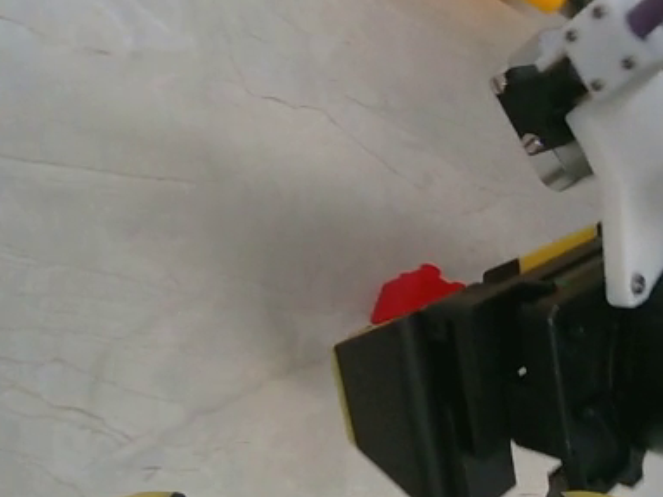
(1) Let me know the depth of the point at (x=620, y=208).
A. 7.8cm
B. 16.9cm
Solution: B. 16.9cm
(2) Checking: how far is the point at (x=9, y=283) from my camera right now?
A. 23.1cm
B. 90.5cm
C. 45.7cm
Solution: A. 23.1cm
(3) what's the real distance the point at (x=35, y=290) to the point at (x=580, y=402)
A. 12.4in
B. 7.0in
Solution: B. 7.0in
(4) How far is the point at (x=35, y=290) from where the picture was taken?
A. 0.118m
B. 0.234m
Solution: B. 0.234m
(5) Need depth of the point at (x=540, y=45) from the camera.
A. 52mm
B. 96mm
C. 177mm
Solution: C. 177mm
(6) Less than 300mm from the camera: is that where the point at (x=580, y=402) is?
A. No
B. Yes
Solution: B. Yes
